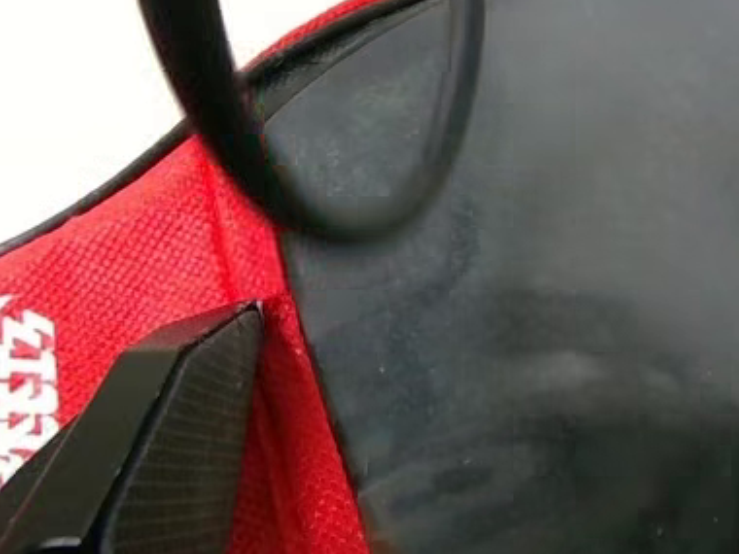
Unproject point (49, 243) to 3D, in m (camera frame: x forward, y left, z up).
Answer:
(0.105, 0.042, 0.004)

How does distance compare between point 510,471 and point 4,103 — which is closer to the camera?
point 510,471

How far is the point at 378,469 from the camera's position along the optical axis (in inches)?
3.76

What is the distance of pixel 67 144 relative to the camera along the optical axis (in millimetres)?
139

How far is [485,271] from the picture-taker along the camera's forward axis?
0.339ft

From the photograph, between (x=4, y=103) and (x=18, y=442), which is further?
(x=4, y=103)

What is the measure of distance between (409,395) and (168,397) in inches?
1.38

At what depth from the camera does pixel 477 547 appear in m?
0.091

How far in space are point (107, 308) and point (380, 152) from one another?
0.042 meters

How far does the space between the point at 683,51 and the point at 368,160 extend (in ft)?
0.179

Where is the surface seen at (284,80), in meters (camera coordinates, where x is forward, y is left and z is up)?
(0.115, 0.012, 0.030)

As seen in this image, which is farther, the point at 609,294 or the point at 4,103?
the point at 4,103

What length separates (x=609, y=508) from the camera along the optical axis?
0.304 feet

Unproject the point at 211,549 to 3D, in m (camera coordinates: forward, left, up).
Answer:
(0.080, 0.016, -0.028)

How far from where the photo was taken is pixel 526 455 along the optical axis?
0.094 meters

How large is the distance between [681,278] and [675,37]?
43 millimetres

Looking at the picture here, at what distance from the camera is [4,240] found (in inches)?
5.17

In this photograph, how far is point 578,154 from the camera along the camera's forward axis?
110 millimetres

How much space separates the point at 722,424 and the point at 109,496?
2.87 inches

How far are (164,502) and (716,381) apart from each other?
0.069 meters

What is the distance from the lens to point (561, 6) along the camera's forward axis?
12.0 centimetres
